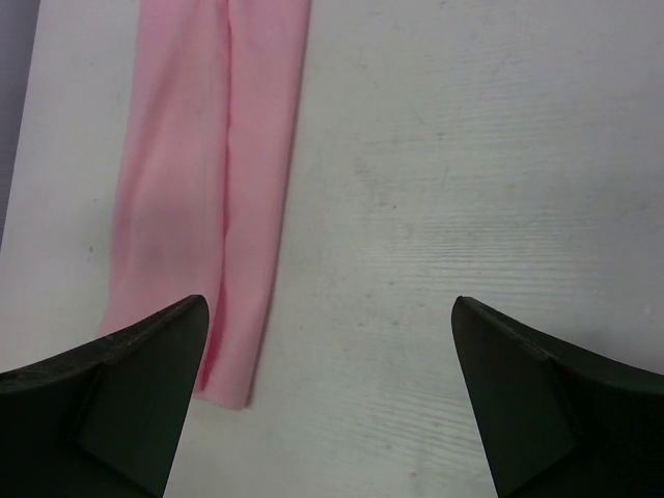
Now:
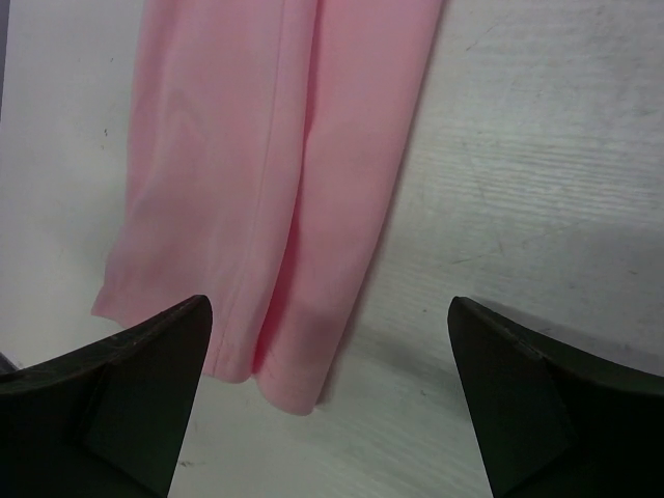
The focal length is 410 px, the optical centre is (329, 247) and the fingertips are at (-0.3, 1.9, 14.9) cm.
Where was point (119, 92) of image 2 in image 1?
[101, 221]
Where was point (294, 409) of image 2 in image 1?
[232, 407]
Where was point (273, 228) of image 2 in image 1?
[209, 292]
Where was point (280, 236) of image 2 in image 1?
[214, 294]
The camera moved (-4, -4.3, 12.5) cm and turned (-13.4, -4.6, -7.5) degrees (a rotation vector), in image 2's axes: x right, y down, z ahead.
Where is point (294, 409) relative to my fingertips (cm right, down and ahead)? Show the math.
Same point in image 1: (232, 407)
Lens distortion: small
With the camera's turn undone = (232, 407) rotated by (13.4, 4.6, 7.5) degrees = (258, 292)
Shift in y = 292 − 409 = -117 px
Pixels from centre = 292 − 247 = 45 px
Depth = (focal length × move down − pixels from centre × move ahead) / shift = (410 × (-4.3) − 45 × 12.5) / (-117) = (-1763 − 562.5) / (-117) = -2325.5 / (-117) = 19.9 cm
Right of the camera = (x − centre x) × depth / focal length = (294 − 329) × 19.9 / 410 = -1.7 cm
Down from the camera = (y − centre y) × depth / focal length = (409 − 247) × 19.9 / 410 = 7.9 cm
Offset = (right, down, depth) − fingertips = (-1.7, 7.9, 19.9) − (-0.3, 1.9, 14.9) = (-1.4, 6.0, 5.0) cm
If I closed now, would that point be between the fingertips? no
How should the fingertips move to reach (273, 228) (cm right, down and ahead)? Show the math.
Same point in image 1: (209, 292)
Lens distortion: small
With the camera's turn undone = (209, 292) rotated by (13.4, 4.6, 7.5) degrees = (245, 182)
Shift in y = 182 − 228 = -46 px
Pixels from centre = 182 − 247 = -65 px
Depth = (focal length × move down − pixels from centre × move ahead) / shift = (410 × (-4.3) − (-65) × 12.5) / (-46) = (-1763 − (-812.5)) / (-46) = -950.5 / (-46) = 20.7 cm
Right of the camera = (x − centre x) × depth / focal length = (273 − 329) × 20.7 / 410 = -2.8 cm
Down from the camera = (y − centre y) × depth / focal length = (228 − 247) × 20.7 / 410 = -1.0 cm
Offset = (right, down, depth) − fingertips = (-2.8, -1.0, 20.7) − (-0.3, 1.9, 14.9) = (-2.5, -2.9, 5.8) cm
If I closed now, would that point be between the fingertips? no
